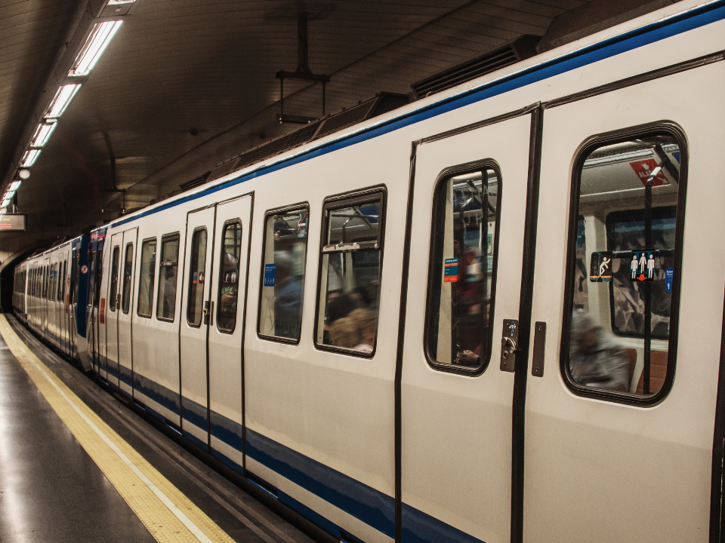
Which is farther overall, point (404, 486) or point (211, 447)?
point (211, 447)

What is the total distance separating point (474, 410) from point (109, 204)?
2630 cm

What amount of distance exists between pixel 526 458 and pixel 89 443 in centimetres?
547

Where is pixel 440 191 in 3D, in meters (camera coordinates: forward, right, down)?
(3.26, 0.37, -0.38)

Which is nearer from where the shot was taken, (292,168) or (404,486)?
(404,486)

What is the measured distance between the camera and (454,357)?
10.2 feet

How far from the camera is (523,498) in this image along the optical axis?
8.76 feet

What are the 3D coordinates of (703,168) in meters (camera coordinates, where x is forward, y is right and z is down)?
(2.16, 1.05, -0.32)

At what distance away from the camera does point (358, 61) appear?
10.5 m

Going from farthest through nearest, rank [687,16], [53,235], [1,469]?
[53,235] → [1,469] → [687,16]

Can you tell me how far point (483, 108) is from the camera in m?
3.02

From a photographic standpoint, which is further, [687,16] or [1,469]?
[1,469]

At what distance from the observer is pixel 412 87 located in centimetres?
378

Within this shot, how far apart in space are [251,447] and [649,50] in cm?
388

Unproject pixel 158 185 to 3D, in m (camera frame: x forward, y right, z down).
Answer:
(21.92, -6.74, -2.87)

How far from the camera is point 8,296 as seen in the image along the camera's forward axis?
141ft

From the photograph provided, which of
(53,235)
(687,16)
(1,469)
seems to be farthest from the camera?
(53,235)

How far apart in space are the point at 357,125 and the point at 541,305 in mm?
1841

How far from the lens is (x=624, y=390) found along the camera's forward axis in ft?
7.87

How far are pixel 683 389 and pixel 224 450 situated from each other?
4201 millimetres

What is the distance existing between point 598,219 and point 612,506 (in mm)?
1001

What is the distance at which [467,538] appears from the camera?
293 cm

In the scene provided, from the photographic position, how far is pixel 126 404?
943cm
